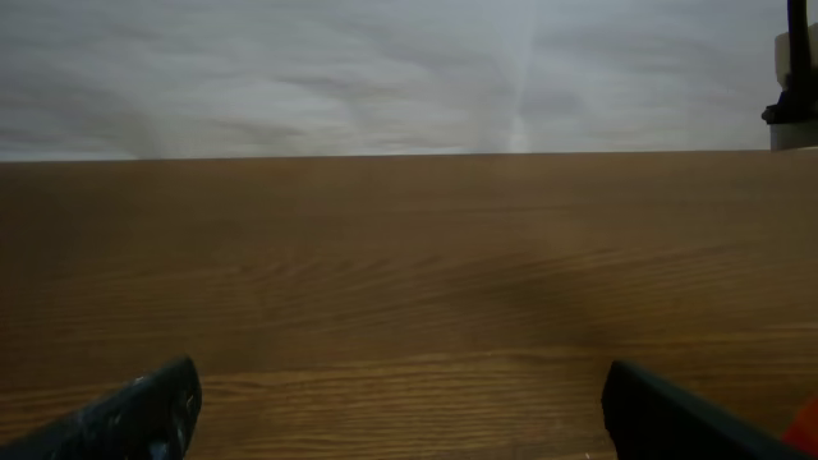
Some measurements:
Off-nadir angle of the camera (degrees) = 57
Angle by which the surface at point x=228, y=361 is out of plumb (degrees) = 90
